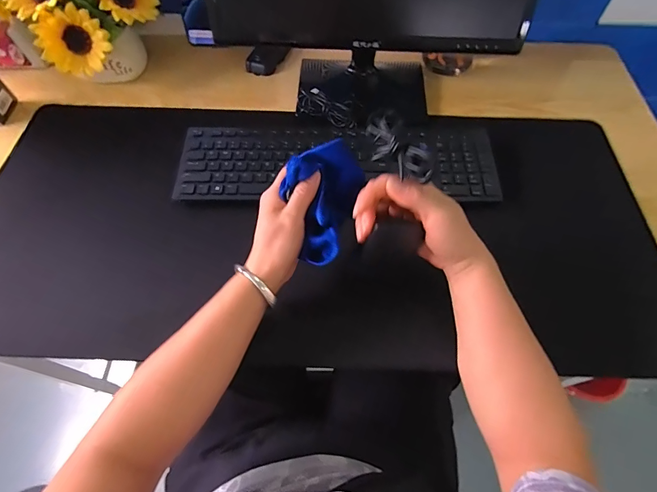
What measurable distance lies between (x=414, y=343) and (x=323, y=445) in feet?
0.547

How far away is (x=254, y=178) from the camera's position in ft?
1.659

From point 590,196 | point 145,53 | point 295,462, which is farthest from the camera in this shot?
point 145,53

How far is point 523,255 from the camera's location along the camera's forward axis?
0.517 metres

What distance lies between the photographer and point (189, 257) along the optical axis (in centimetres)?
71.7

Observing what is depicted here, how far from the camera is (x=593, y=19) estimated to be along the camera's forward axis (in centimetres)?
65.8

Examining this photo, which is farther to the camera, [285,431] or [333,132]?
[333,132]

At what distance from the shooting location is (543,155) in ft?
1.686

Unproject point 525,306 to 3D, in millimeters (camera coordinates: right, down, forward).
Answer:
(264, 81, 495)

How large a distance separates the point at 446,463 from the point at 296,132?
1.713 feet

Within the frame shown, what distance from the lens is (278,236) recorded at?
14.23 inches

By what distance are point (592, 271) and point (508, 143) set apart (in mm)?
209

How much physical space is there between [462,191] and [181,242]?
0.512 meters

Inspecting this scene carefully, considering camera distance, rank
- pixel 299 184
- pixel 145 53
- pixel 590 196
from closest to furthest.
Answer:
pixel 299 184
pixel 590 196
pixel 145 53

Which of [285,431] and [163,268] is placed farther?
[163,268]

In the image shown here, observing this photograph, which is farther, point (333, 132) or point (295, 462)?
point (333, 132)

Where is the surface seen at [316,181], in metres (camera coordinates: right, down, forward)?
(-0.012, -0.066, 0.376)

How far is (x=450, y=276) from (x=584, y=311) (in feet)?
0.645

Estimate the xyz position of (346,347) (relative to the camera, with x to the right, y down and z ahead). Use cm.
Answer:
(2.2, 12.9, 46.9)

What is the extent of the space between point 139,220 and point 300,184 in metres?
0.402

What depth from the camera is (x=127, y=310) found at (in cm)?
65.7

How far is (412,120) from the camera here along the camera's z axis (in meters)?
0.557

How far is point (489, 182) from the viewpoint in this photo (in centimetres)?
50.3
